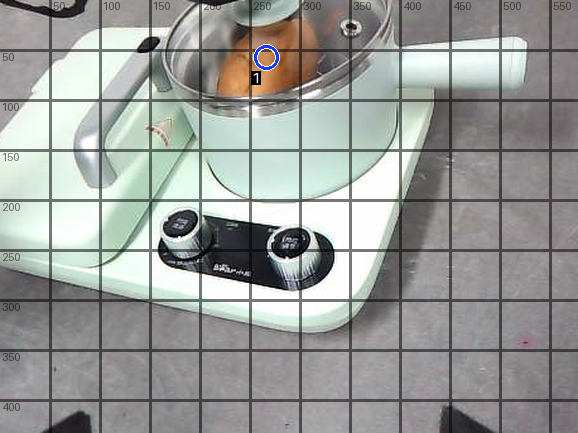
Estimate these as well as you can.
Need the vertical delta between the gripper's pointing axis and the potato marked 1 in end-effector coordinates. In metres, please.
Estimate: 0.080m up.
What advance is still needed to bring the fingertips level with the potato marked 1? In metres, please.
0.303m in the pointing direction.
